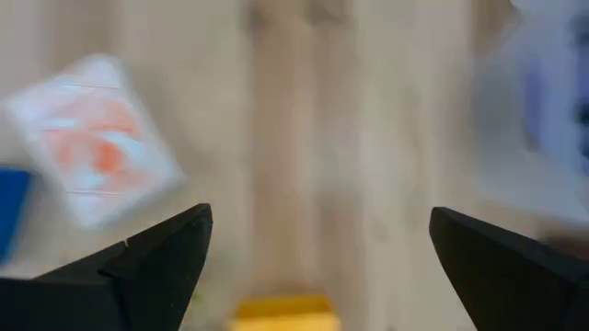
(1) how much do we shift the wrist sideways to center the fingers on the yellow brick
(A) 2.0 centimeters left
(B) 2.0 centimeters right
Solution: (A) 2.0 centimeters left
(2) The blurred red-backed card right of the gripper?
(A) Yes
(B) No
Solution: (B) No
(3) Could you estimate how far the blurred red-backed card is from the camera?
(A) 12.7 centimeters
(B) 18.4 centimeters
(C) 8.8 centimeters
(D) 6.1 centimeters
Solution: (B) 18.4 centimeters
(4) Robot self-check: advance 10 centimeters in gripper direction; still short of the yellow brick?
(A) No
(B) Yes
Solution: (A) No
